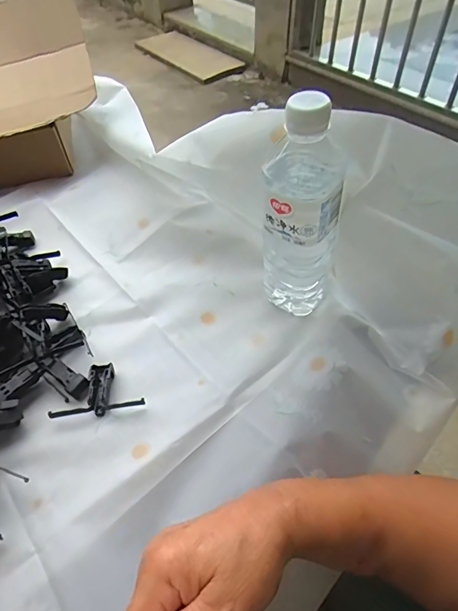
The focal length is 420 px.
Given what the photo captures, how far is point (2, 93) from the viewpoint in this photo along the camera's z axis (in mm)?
604

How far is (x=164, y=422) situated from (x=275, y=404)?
0.099 meters

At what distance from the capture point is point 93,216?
55.4 centimetres

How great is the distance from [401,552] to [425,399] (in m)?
0.124

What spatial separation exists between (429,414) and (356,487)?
105 millimetres

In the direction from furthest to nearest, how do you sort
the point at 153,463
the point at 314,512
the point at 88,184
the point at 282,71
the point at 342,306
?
the point at 282,71, the point at 88,184, the point at 342,306, the point at 153,463, the point at 314,512

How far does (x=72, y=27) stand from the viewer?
628 mm

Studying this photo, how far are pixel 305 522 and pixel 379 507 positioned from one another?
0.187ft

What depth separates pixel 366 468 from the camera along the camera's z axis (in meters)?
0.339

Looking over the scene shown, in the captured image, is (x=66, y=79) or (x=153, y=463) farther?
(x=66, y=79)

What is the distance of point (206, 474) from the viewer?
0.329 metres

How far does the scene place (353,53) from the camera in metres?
1.791

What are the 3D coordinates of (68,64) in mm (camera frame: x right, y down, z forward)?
(-236, -353, 612)

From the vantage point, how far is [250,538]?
0.234 m

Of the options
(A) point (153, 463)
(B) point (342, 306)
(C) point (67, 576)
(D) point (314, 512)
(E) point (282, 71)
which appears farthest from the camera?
(E) point (282, 71)

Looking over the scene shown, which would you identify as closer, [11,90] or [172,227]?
[172,227]

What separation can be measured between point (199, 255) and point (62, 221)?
197mm

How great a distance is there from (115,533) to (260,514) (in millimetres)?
129

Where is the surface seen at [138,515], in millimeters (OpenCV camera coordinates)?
(-69, 159, 316)

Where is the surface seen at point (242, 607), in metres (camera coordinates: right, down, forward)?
(0.007, 0.156, 0.216)

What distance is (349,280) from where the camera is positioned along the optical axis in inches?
15.60

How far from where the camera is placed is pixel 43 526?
0.321 meters

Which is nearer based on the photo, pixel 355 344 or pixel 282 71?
pixel 355 344
